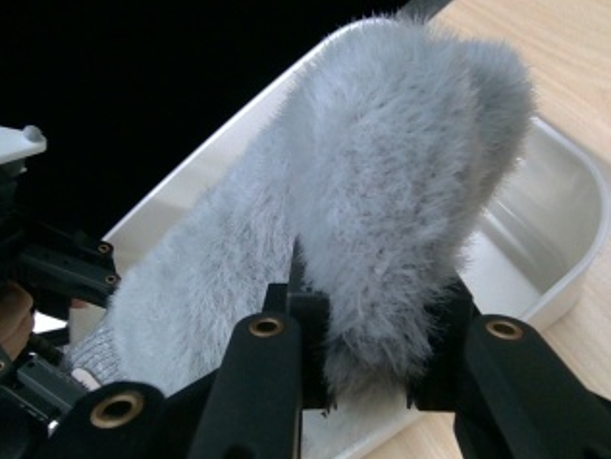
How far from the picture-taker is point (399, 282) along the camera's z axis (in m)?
0.073

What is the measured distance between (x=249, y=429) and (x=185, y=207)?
0.870 feet

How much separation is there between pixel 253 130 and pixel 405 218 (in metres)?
0.224

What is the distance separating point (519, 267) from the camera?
0.797 feet

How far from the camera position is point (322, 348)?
0.079m

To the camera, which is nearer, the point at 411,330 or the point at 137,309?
the point at 411,330

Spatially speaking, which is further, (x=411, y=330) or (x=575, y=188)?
(x=575, y=188)

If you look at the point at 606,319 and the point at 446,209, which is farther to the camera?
the point at 606,319

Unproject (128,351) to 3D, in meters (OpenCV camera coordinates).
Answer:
(-0.067, 0.046, 0.160)

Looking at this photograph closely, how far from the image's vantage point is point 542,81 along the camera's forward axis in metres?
0.283

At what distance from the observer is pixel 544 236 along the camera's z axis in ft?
0.775

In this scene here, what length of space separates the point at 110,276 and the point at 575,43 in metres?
0.335

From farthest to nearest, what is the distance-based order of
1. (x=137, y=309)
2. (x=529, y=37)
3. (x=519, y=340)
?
(x=529, y=37) → (x=137, y=309) → (x=519, y=340)

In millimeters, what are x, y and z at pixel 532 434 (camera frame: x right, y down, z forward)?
(26, 23, 47)

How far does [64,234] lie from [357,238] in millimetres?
210

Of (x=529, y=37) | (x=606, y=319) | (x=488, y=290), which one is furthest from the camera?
(x=529, y=37)

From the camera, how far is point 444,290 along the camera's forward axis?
0.251ft

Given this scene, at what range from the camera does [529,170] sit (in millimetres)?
206

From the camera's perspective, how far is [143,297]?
15.8 cm

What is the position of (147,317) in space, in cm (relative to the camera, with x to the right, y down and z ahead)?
(-5.7, 3.2, 15.4)

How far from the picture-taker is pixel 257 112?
0.899ft

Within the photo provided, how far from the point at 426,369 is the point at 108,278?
0.650 ft
